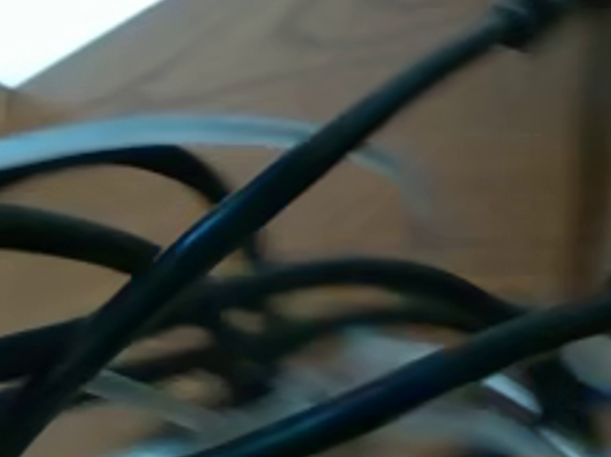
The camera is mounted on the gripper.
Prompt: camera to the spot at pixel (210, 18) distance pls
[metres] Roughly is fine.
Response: It's 0.71 m away.

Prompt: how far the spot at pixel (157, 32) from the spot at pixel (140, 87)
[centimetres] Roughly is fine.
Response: About 5 cm, straight-line.

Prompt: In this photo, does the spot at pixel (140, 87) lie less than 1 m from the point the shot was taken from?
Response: Yes.

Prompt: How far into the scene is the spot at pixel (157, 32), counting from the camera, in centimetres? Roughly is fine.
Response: It's 78 cm away.

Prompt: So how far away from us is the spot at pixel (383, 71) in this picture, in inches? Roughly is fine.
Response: 20 in.

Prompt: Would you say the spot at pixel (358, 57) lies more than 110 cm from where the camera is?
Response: No.

